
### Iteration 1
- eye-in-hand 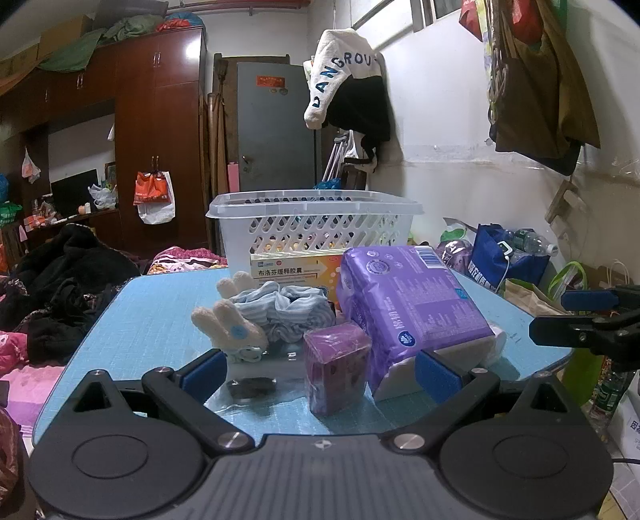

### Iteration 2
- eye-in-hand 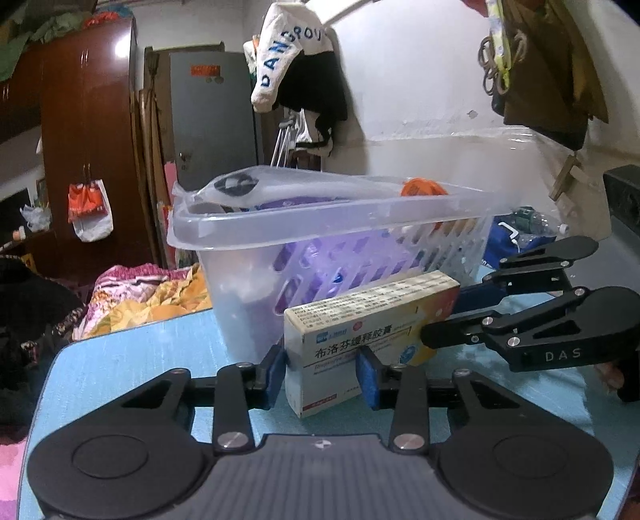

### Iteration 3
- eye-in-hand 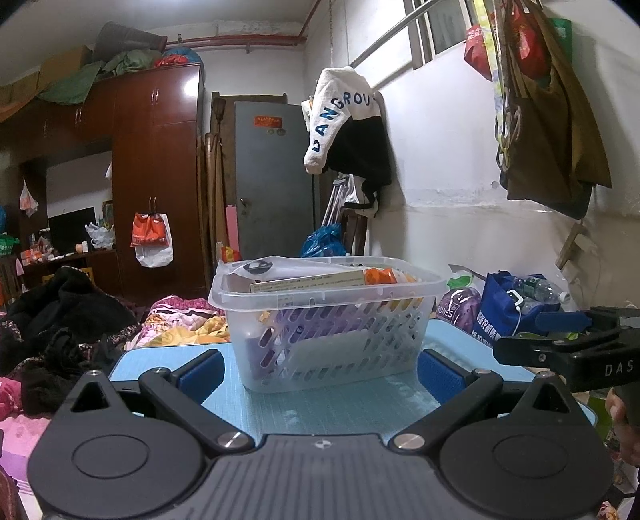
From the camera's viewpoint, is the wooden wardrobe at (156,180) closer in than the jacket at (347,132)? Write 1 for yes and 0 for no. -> 0
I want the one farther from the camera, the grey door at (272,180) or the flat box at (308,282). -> the grey door
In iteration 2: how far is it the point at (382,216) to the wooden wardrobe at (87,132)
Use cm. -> around 236.0 centimeters
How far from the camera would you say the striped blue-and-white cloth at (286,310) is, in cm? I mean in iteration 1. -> around 24.0 centimeters
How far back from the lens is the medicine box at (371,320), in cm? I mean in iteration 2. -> around 15.4 centimeters
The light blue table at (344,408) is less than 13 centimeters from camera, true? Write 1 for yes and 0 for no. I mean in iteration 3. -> 0
